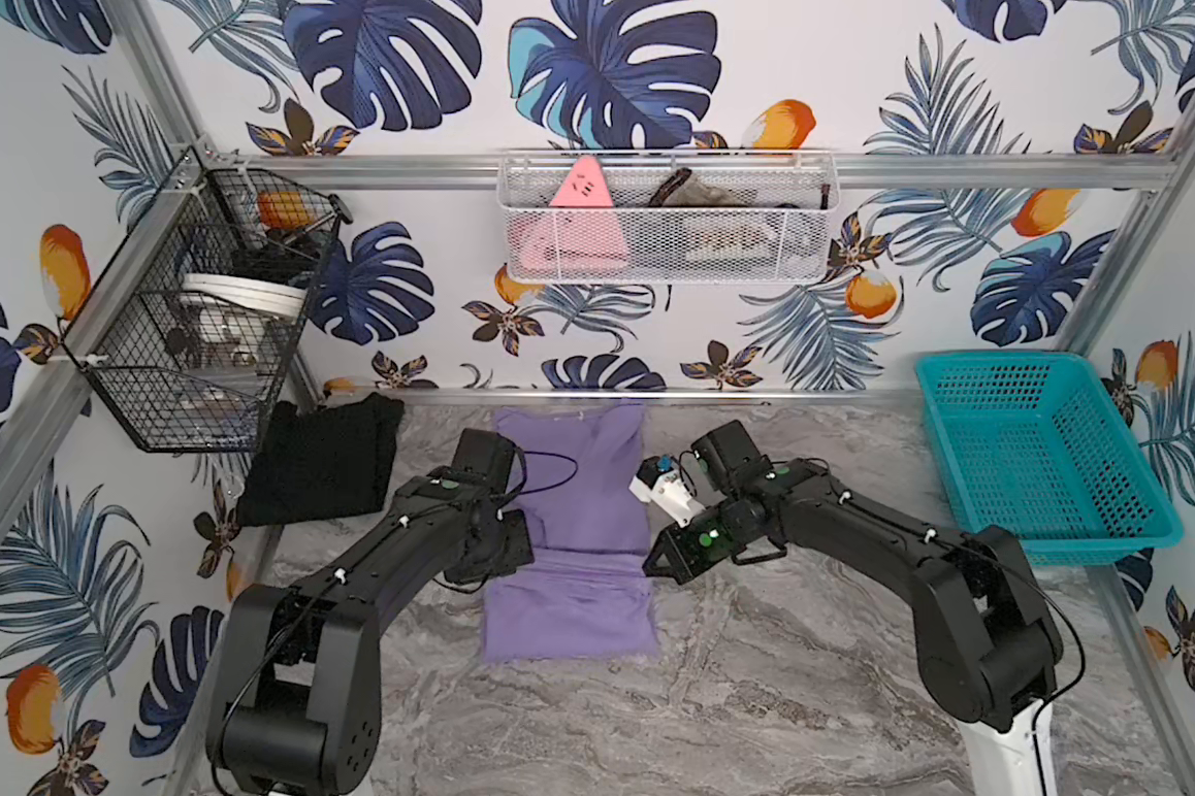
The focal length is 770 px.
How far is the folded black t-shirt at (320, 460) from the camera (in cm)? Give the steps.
True size: about 19.6 cm
Edges: (249, 464), (390, 457)
Size in the image = sqrt((390 - 249)^2 + (464 - 457)^2) = 141 px
Distance = focal length * true size / size in the image = 770 * 19.6 / 141 = 107.0 cm
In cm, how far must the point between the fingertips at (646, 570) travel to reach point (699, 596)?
9.7
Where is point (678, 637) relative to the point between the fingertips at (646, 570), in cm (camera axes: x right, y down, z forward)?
4.1, 8.7, 1.8
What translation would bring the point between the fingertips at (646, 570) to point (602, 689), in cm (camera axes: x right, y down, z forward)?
-5.4, 14.1, -2.8
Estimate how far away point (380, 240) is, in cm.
105.9
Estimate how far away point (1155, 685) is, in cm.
98.5
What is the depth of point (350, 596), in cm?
52.5
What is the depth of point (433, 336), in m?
1.20
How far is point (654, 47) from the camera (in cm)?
85.9
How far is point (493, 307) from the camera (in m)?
1.15
